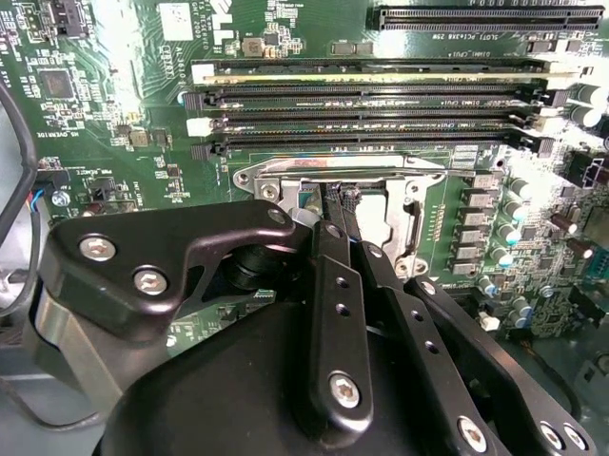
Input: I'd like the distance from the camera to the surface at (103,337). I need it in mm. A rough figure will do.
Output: 70mm
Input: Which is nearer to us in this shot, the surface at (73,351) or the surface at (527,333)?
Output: The surface at (73,351)
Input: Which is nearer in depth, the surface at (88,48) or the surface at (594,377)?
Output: The surface at (88,48)
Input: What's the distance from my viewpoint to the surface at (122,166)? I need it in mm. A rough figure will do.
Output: 173mm
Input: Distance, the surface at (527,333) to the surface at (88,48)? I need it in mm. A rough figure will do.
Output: 286mm
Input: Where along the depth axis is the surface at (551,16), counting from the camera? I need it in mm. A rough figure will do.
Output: 145mm
